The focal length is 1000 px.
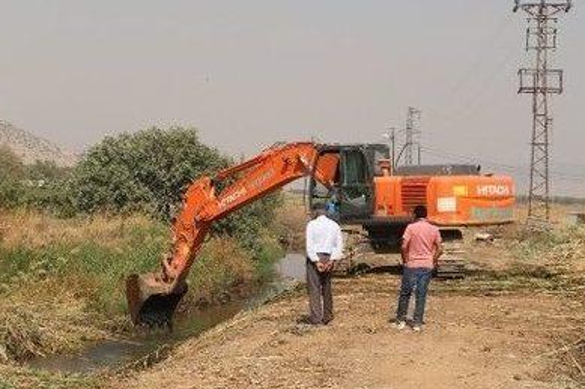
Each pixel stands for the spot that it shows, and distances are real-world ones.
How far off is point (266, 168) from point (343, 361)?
7.15 m

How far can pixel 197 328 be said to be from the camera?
22.9 metres

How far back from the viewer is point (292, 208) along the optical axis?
6591cm

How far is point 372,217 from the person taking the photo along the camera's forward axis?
19.3m

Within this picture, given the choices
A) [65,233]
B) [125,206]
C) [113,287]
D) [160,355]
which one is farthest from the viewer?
[125,206]

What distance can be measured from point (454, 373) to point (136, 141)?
94.2 feet

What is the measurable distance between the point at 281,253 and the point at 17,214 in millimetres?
13968

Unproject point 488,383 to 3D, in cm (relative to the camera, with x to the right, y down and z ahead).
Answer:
(221, 214, 1134)

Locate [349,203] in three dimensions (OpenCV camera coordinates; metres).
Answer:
(1.08, 0.17, 18.81)

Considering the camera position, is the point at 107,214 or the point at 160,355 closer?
the point at 160,355

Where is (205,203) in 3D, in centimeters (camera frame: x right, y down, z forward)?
(-167, 17, 1909)

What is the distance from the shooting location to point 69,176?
41.3 m

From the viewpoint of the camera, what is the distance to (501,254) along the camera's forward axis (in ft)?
73.7

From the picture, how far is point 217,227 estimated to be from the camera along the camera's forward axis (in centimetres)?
3577

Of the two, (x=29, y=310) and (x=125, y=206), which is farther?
(x=125, y=206)

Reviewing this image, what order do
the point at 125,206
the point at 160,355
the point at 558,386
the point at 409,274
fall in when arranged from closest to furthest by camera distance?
the point at 558,386
the point at 409,274
the point at 160,355
the point at 125,206

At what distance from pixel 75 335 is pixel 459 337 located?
9.08 m

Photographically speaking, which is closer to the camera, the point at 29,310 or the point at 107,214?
the point at 29,310

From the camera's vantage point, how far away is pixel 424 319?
1561cm

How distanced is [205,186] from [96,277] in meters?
7.14

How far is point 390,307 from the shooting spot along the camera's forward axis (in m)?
17.0

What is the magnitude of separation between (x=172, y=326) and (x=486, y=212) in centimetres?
689

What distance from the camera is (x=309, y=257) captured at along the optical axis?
14.5 m
